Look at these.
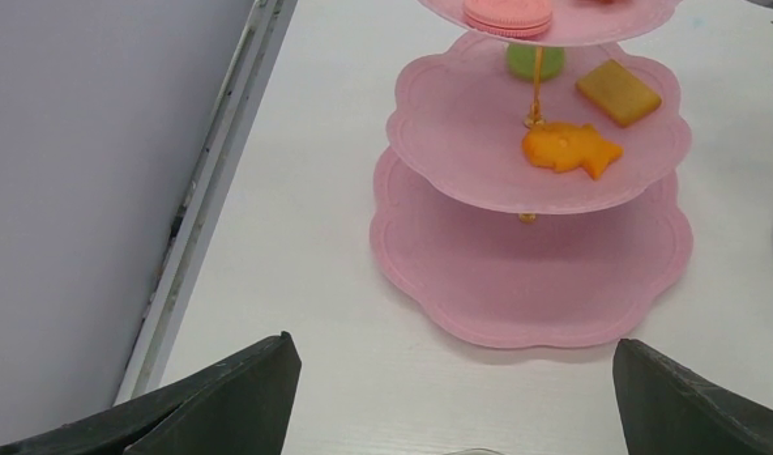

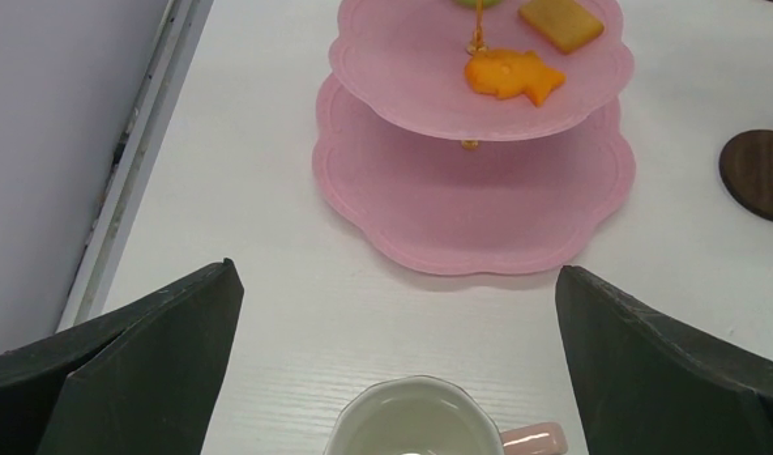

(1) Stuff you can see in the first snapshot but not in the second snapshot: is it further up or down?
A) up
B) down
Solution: A) up
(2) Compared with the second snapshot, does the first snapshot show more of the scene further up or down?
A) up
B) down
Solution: A) up
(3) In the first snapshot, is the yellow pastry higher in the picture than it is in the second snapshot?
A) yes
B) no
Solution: B) no
